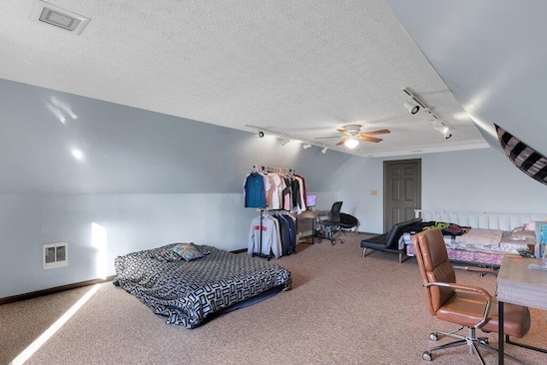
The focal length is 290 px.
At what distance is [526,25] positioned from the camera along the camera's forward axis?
1027 mm

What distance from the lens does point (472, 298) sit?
2.60 m

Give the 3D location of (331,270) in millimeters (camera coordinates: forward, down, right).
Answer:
(4828, 1459, 949)

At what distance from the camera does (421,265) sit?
2.40 metres

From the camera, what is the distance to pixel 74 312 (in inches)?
119

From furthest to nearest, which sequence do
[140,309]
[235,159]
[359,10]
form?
[235,159] > [140,309] > [359,10]

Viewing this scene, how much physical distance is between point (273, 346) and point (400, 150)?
6.23 m

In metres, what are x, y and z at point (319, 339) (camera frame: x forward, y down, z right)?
(2.63, 1.42, 0.41)

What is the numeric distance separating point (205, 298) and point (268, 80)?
2.24 metres

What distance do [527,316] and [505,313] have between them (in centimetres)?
19

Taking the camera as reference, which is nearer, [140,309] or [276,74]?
[276,74]

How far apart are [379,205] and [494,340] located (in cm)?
571

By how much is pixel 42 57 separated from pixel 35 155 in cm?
144

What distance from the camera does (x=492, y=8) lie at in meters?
1.04

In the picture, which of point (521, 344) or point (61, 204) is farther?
point (61, 204)

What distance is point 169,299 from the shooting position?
302cm

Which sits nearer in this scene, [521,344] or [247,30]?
[247,30]

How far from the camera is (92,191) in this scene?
3867 millimetres

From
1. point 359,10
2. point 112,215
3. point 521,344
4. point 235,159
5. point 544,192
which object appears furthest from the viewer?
point 544,192

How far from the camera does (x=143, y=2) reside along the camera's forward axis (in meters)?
1.56

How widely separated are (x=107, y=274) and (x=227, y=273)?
6.44 feet

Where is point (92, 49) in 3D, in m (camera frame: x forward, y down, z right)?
(2.05, -0.98, -1.33)

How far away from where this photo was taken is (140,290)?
3449 mm
